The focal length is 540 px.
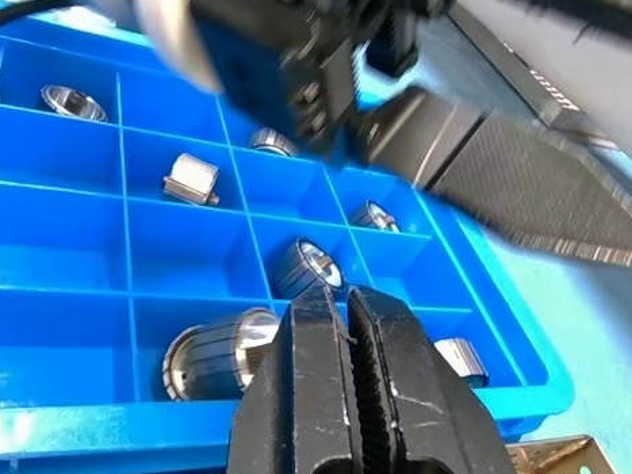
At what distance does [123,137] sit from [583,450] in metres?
0.257

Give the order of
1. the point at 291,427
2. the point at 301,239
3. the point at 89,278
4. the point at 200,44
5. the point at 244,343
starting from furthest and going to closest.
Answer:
1. the point at 301,239
2. the point at 89,278
3. the point at 244,343
4. the point at 200,44
5. the point at 291,427

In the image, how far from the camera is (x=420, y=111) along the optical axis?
0.123 meters

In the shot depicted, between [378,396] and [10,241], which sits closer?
[378,396]

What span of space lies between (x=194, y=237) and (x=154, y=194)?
42 mm

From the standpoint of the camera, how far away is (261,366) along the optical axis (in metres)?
0.075

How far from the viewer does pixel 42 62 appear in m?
0.256

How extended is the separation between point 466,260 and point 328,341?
21.9 centimetres

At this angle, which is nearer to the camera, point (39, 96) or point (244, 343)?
point (244, 343)

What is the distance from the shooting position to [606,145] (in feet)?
2.096

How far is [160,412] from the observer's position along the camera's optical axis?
14.0cm

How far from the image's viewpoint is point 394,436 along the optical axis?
0.063m

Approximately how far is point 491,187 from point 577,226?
0.71 inches

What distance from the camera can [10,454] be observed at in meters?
0.116

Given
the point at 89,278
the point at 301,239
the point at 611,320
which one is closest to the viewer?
the point at 89,278

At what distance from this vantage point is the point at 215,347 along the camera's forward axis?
18.3 centimetres

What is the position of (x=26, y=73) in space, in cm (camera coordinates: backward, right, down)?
(-25.7, -14.5, -8.2)

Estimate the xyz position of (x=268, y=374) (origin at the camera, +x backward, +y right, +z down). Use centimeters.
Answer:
(-7.3, -0.7, 1.9)

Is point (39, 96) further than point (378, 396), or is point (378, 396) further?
point (39, 96)

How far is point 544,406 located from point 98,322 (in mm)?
178

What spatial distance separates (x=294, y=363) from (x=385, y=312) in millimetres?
19

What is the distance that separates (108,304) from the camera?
183 millimetres

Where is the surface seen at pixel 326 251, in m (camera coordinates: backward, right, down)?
(-0.274, 0.005, 0.008)
